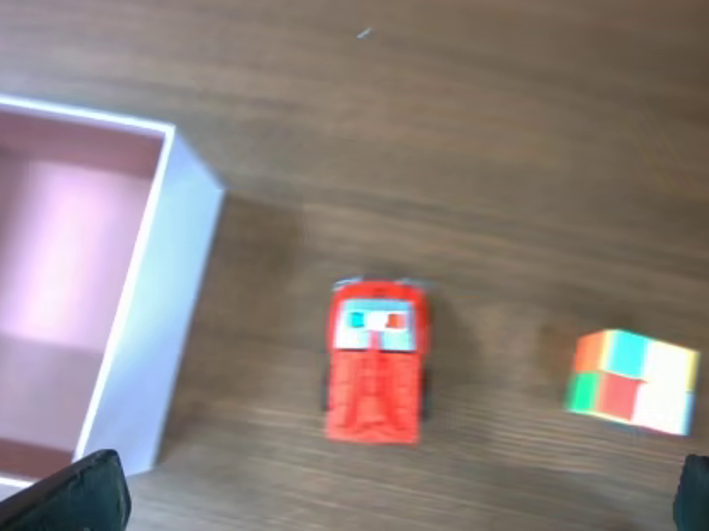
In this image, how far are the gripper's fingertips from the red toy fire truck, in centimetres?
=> 20.3 cm
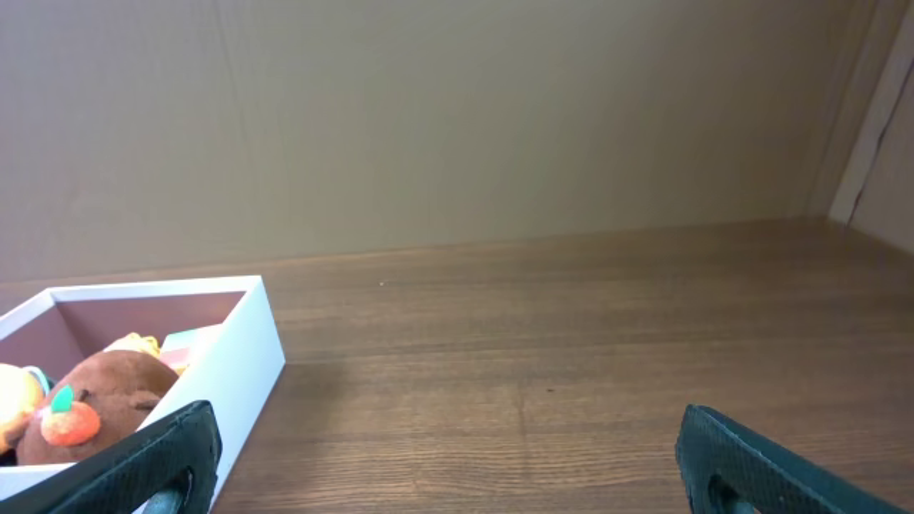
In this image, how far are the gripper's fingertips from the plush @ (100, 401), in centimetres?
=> 30.5 cm
